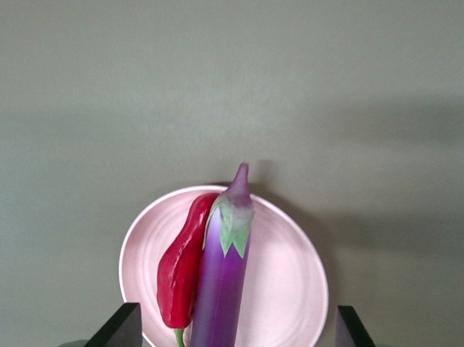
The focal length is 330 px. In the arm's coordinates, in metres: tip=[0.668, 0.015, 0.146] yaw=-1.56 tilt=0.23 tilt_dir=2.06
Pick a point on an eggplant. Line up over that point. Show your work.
Eggplant: pixel (219, 290)
Going straight down, the gripper lands at: (279, 239)
Error right in the picture: about -0.040 m
Error up in the picture: about -0.028 m
Picture right, in the arm's axes = (cos(yaw), sin(yaw)) = (cos(-1.56), sin(-1.56)) = (0.011, -1.000)
Picture up, in the arm's axes = (-sin(yaw), cos(yaw)) = (1.000, 0.011)
Move = error right * picture right + error up * picture up = -0.040 * (0.011, -1.000) + (-0.028) * (1.000, 0.011) = (-0.028, 0.040) m
Target = tip + move = (0.668, 0.015) + (-0.028, 0.040) = (0.640, 0.055) m
Length of the move = sqrt((-0.028)^2 + 0.040^2) = 0.049 m
Lined up before the move (within 0.02 m)? 0.049 >= 0.02, so no
